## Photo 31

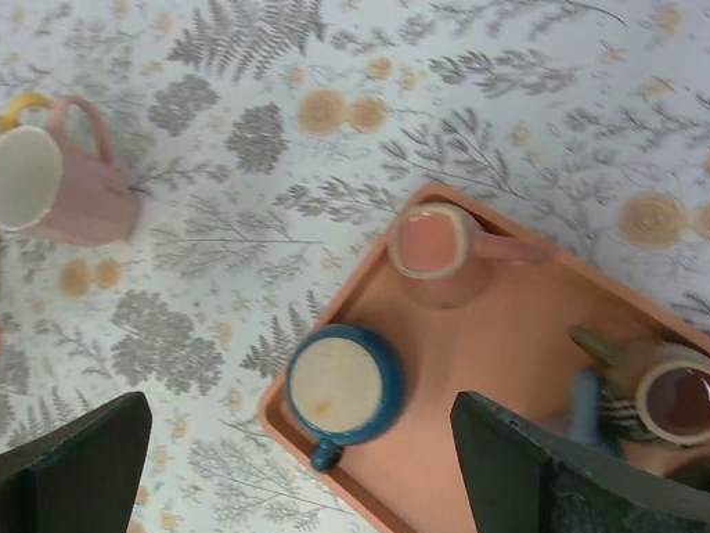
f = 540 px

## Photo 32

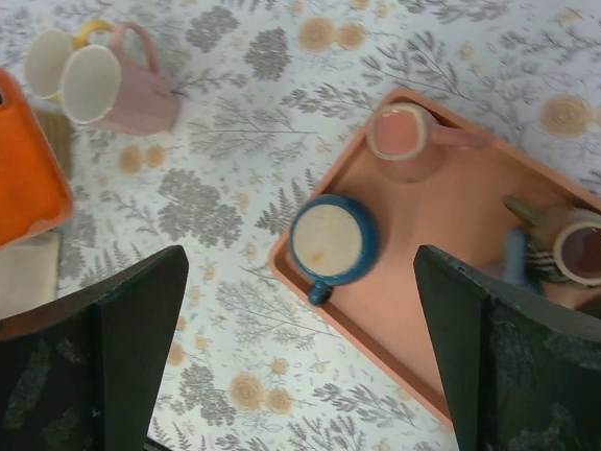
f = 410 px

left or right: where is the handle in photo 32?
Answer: Left.
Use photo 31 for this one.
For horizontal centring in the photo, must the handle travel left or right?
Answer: Right.
